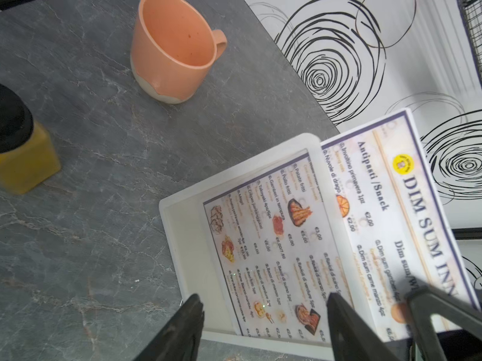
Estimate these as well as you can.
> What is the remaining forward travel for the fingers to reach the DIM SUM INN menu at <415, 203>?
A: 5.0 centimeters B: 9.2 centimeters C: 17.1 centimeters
A
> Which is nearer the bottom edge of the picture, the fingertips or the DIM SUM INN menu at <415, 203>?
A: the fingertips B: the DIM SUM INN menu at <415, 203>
A
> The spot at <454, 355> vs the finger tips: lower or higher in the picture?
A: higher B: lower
B
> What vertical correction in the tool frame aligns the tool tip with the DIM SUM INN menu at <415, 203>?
up: 1.7 centimeters
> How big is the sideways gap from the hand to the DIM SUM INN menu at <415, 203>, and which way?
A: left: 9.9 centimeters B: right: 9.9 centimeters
B
